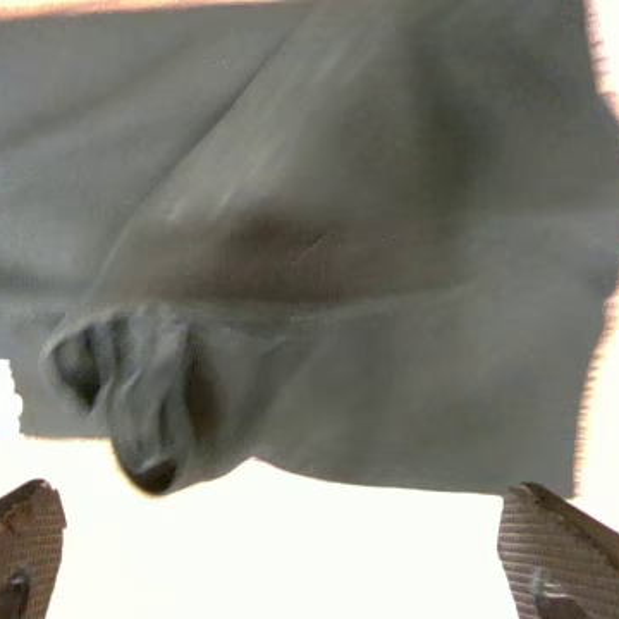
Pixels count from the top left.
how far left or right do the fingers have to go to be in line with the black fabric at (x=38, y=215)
Left: 10 cm
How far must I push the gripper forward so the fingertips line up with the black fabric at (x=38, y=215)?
14 cm
